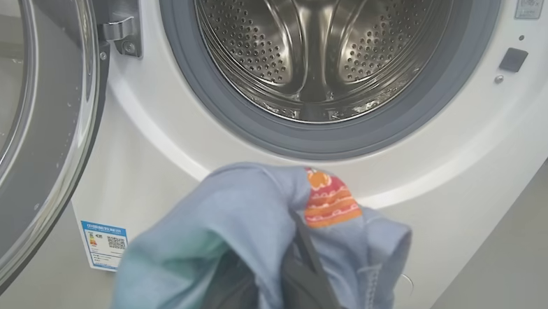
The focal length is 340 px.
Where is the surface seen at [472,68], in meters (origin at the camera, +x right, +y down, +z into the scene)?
(0.201, -0.087, 0.348)

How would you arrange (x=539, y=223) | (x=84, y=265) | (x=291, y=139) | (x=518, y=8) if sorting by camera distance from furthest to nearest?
(x=539, y=223)
(x=84, y=265)
(x=291, y=139)
(x=518, y=8)

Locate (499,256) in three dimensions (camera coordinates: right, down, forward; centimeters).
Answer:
(50.0, 22.8, 74.9)

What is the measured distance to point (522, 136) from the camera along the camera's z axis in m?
0.370

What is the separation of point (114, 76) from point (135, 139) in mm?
74

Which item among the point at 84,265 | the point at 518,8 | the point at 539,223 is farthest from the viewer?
the point at 539,223

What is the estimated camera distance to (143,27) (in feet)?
1.105

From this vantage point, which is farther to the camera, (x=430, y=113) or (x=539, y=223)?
(x=539, y=223)

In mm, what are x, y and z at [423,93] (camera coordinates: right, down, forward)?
(163, -65, 376)

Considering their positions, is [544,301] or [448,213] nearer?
[448,213]

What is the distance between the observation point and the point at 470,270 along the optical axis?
0.697 m

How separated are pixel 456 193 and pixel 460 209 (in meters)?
0.029

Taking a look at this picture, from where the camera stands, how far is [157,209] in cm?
45.2

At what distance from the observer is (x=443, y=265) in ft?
1.614

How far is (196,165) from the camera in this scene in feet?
1.395

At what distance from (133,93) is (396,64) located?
0.297m

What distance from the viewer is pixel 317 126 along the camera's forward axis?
16.62 inches

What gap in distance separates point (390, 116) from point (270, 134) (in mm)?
138

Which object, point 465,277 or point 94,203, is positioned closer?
point 94,203

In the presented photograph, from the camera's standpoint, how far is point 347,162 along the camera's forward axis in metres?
0.424

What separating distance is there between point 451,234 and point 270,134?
27.9 centimetres

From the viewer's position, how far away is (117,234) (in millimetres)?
483

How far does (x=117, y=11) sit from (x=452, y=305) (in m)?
0.692
